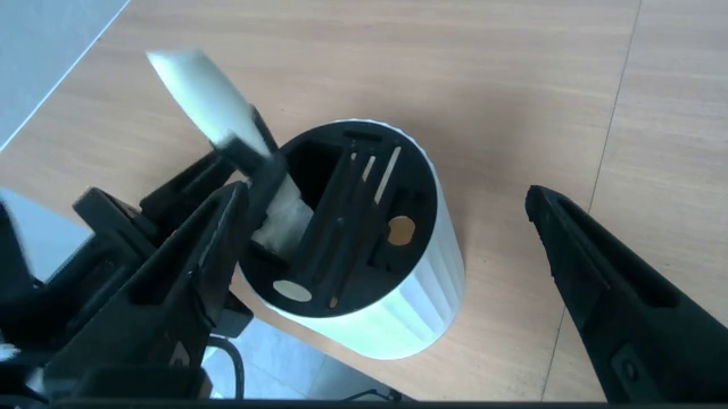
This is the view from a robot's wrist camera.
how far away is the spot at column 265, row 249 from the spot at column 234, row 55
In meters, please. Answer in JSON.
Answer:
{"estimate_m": 0.623}
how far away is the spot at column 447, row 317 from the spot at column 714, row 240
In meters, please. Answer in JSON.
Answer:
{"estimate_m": 0.272}
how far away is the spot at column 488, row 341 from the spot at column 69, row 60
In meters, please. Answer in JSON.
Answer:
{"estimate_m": 1.099}
